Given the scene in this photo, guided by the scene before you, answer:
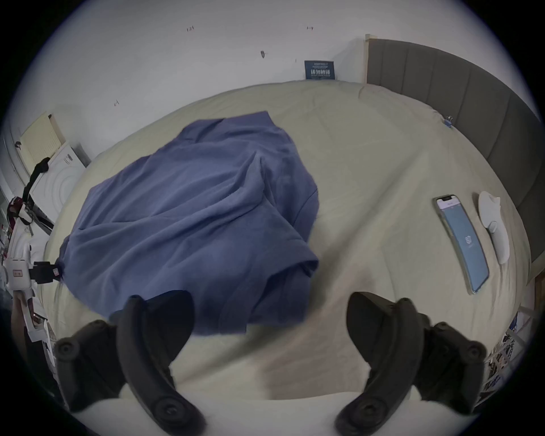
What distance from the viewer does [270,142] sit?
22.1 centimetres

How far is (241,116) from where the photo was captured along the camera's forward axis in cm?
26.0

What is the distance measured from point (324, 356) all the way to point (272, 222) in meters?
0.146

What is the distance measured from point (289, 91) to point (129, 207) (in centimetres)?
57.3

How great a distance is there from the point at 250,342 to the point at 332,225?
126mm

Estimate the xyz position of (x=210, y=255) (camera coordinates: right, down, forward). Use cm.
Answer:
(-7.1, 4.2, 17.4)

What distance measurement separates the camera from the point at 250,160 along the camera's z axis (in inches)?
7.65

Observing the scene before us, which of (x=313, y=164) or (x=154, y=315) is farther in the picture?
(x=313, y=164)

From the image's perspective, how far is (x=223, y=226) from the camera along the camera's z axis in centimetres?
19.4

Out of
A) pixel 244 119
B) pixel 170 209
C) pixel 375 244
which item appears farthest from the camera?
pixel 244 119

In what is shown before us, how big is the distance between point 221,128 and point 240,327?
11.38 inches

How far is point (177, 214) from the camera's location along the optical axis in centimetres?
16.8

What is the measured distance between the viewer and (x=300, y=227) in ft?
0.489

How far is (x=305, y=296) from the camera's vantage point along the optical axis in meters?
0.114

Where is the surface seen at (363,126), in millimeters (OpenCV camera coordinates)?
(176, -179, 249)

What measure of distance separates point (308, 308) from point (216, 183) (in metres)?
0.170

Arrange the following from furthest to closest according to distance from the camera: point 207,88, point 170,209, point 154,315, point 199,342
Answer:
point 207,88 → point 170,209 → point 199,342 → point 154,315

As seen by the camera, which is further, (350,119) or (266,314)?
(350,119)

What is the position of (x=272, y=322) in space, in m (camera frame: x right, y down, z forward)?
(0.000, 0.080, 0.107)

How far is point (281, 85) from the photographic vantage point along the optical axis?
0.547 metres

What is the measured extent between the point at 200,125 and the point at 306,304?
1.040ft

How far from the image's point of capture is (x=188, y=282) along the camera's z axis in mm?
157

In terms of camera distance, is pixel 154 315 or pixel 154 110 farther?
pixel 154 110
